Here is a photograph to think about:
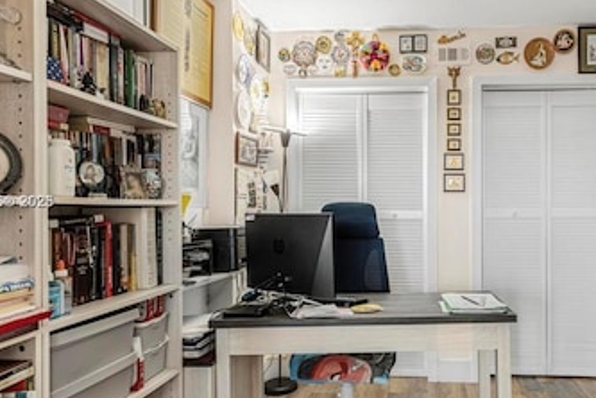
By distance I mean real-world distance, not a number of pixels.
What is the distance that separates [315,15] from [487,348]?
2504 millimetres

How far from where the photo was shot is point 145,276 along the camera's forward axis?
6.80 ft

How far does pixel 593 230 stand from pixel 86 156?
10.8 ft

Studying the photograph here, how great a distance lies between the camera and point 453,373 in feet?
11.6

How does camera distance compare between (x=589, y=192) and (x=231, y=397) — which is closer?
(x=231, y=397)

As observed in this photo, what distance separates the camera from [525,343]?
352cm

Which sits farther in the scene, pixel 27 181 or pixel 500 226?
pixel 500 226

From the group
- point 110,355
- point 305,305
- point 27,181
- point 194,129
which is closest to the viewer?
point 27,181

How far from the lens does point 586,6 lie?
3012 mm

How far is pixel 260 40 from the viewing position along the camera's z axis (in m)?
3.71

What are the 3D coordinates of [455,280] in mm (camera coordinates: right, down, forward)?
(1187, 608, 3591)

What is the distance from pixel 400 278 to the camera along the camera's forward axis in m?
3.70

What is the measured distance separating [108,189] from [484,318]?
1528mm

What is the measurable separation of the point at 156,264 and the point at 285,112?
6.59 ft

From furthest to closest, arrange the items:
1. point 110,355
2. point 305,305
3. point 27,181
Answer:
point 305,305
point 110,355
point 27,181

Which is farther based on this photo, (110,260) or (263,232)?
(263,232)

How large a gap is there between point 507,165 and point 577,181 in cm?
53

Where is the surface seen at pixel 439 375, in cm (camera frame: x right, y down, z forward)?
(106, 130, 358)

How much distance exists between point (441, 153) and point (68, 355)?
2.75m

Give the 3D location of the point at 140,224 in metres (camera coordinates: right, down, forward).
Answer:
(-0.56, 0.10, 2.06)

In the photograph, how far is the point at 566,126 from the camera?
3448 millimetres

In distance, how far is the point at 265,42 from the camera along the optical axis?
150 inches

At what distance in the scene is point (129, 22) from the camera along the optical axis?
1.95 metres
